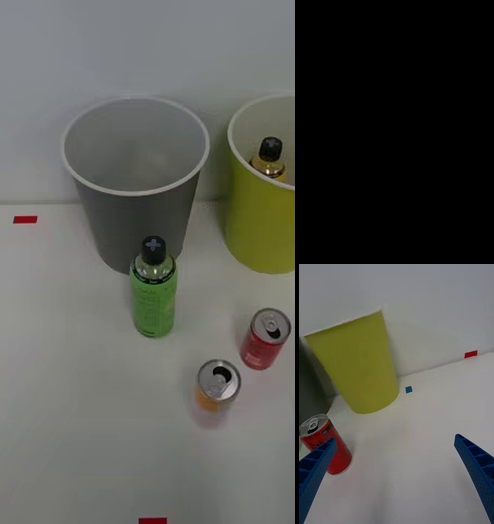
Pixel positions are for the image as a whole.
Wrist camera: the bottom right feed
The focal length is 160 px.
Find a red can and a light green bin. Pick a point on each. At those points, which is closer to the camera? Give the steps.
Red can: pixel (340, 457), depth ~ 28.0 cm
Light green bin: pixel (356, 369), depth ~ 36.3 cm
Depths: 28.0 < 36.3
Answer: red can
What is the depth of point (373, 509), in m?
0.223
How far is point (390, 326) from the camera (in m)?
0.489
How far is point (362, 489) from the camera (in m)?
0.253
